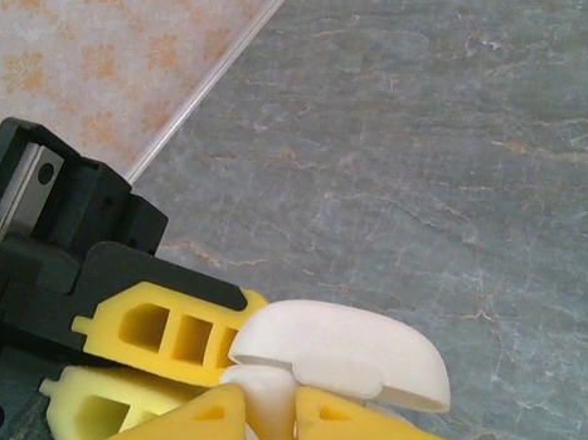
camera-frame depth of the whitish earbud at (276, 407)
approx. 9.1 cm
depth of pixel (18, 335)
approx. 11.1 cm
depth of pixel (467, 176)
approx. 47.5 cm
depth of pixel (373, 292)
approx. 46.4 cm
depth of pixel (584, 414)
approx. 36.5 cm
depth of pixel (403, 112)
approx. 53.1 cm
